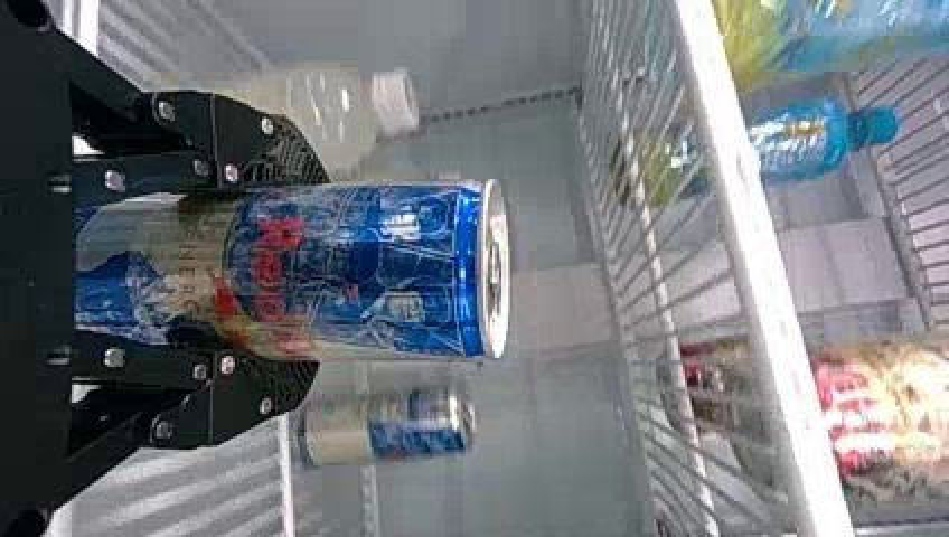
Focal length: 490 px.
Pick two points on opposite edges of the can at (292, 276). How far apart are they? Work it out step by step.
Real span ≈ 4.8 cm
Endpoints: (291, 189), (294, 359)
Apparent span = √((294 − 291)² + (359 − 189)²) = 170 px
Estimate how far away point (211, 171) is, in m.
0.132
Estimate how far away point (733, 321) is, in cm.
19.8
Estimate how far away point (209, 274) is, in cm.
13.1
